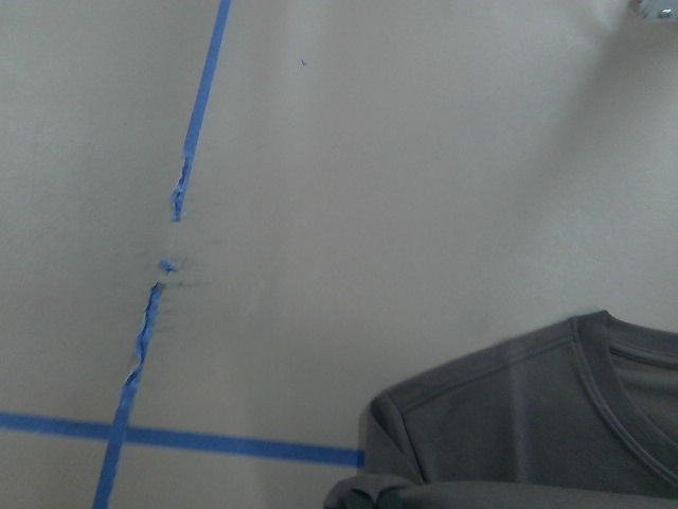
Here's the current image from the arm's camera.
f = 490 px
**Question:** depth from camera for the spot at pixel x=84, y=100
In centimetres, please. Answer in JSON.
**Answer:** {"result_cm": 40.2}

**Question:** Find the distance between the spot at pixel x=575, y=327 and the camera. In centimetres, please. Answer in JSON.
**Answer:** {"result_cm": 32.7}

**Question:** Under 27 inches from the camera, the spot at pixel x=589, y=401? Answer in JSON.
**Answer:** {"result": true}

